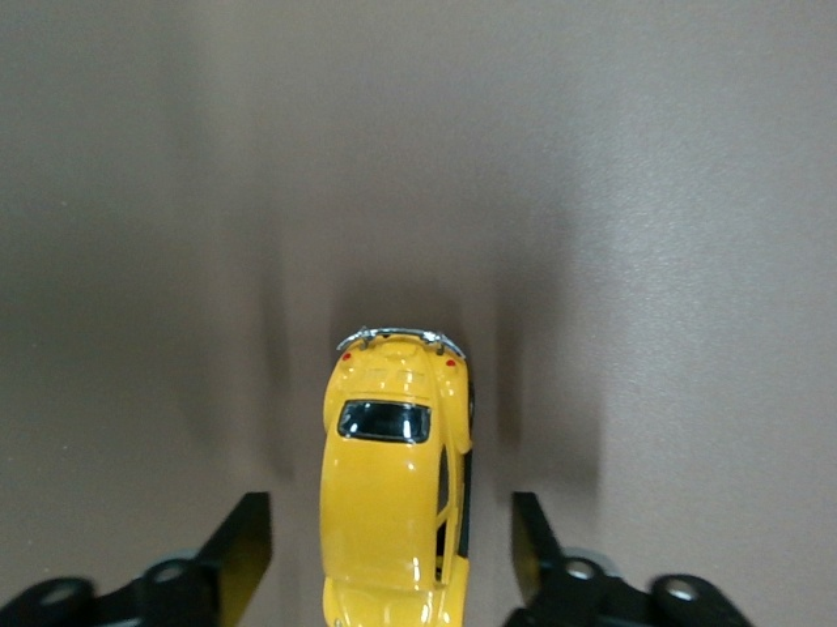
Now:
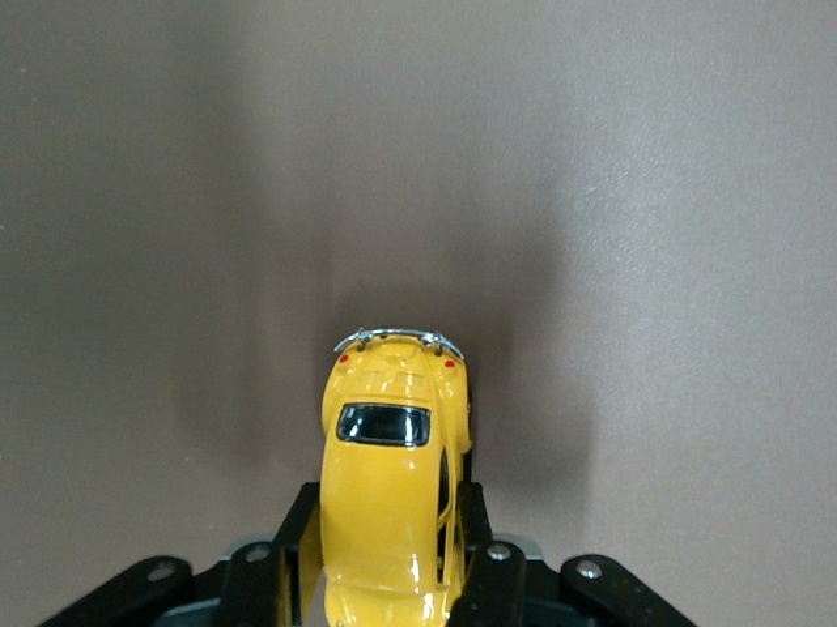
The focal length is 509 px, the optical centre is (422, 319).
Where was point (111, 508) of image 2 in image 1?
out of view
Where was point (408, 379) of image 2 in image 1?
moved
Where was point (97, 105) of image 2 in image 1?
[133, 482]
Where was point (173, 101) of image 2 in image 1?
[198, 485]
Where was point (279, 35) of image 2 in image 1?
[287, 443]
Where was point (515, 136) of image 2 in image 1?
[496, 539]
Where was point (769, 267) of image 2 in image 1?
out of view
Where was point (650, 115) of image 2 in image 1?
[613, 531]
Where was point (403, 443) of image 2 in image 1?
moved
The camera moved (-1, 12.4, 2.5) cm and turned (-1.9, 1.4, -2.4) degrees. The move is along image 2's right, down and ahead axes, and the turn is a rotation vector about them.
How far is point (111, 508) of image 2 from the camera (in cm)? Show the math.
In image 1: out of view, so can't triangulate
Estimated depth ≈ 19.5 cm
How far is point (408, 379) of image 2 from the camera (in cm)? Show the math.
In image 1: it moved, so can't triangulate
Estimated depth ≈ 14.4 cm
